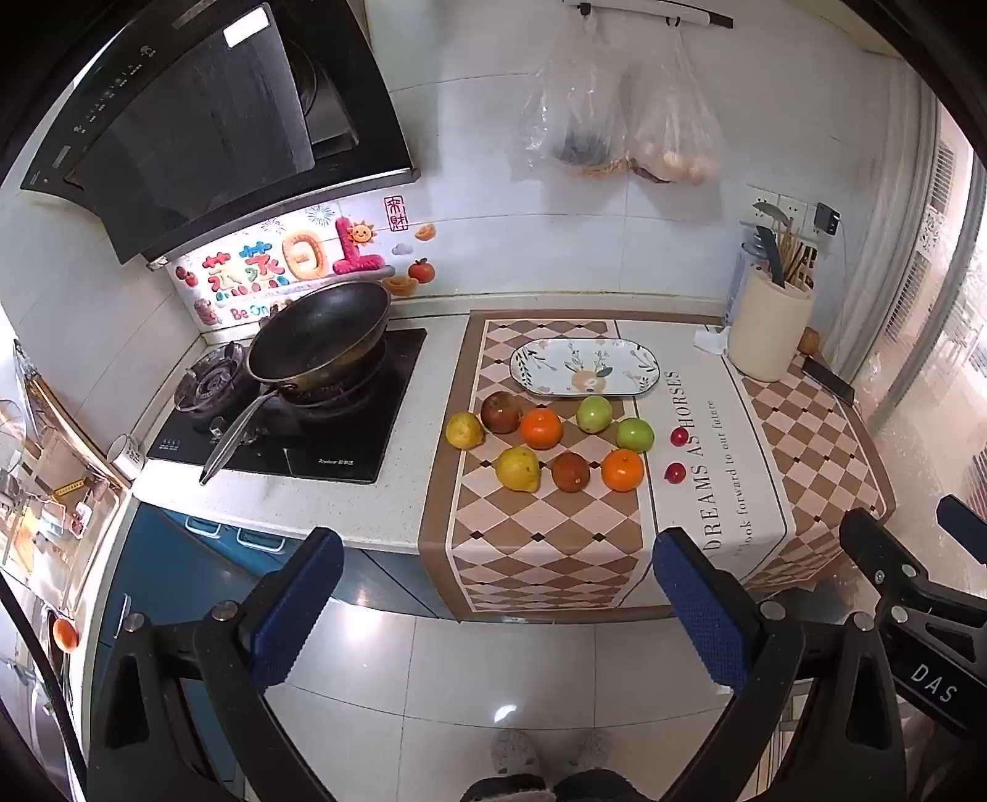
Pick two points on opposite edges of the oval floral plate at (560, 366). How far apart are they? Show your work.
Physical size ≈ 27.9 cm
Edges: (510, 367), (659, 367)
Apparent size = 659 − 510 = 149 px
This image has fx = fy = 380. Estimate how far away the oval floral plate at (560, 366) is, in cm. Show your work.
Depth = focal length × physical size ÷ apparent size = 380 × 27.9 ÷ 149 = 71.2 cm
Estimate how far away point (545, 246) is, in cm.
72.9
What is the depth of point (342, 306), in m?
0.731
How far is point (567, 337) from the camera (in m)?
0.766
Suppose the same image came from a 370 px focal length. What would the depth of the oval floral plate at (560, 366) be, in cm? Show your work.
Depth = focal length × physical size ÷ apparent size = 370 × 27.9 ÷ 149 = 69.3 cm
